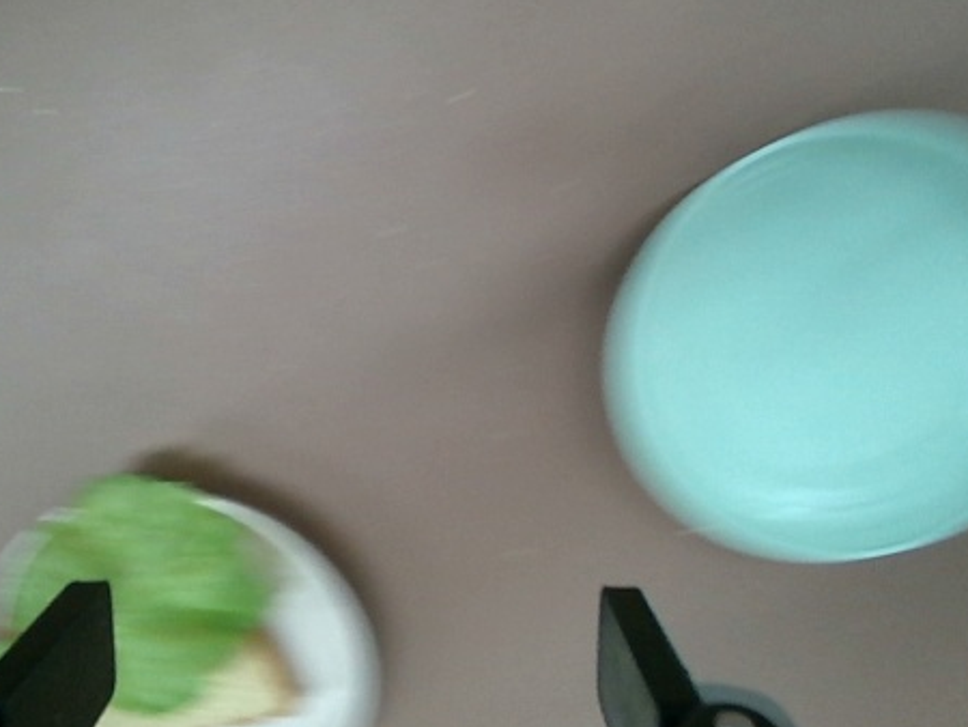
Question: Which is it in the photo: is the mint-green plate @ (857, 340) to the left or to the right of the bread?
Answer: Right.

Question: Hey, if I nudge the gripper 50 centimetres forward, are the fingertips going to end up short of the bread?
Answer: No.

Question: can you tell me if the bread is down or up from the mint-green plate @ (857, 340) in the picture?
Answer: Down.

